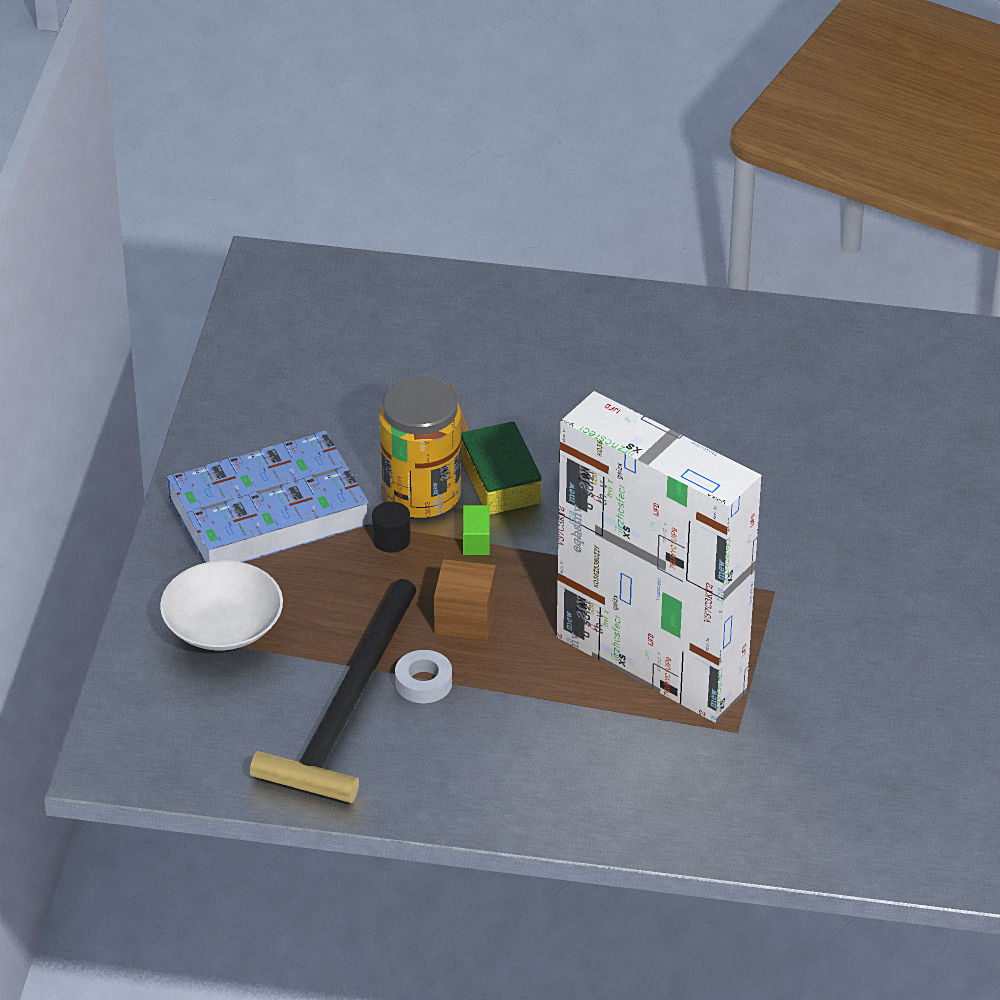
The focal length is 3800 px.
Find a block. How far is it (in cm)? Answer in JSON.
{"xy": [476, 530], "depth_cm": 413.7}
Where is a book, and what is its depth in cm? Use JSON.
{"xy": [268, 500], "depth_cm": 417.1}
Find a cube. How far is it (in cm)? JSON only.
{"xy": [464, 599], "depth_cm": 402.6}
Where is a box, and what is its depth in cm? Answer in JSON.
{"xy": [656, 555], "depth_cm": 387.6}
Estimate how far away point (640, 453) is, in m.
3.813
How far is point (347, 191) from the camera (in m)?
5.636
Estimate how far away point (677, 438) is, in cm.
382.9
